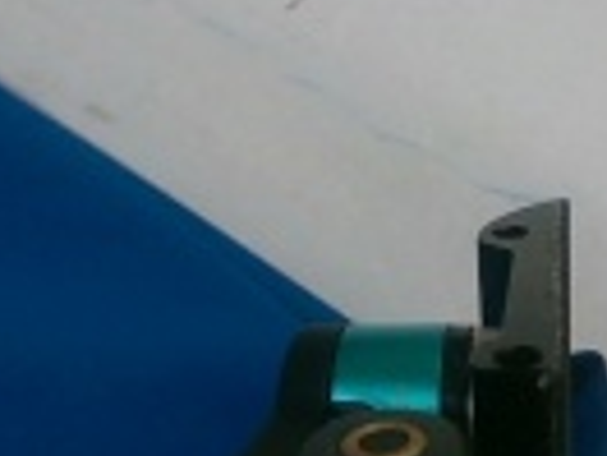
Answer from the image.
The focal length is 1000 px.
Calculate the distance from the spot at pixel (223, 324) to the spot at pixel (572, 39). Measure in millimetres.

82 mm

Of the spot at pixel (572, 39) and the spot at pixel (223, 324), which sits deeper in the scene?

The spot at pixel (572, 39)

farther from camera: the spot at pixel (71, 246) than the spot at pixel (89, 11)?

No

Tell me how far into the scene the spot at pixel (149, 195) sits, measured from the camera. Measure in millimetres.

170 mm

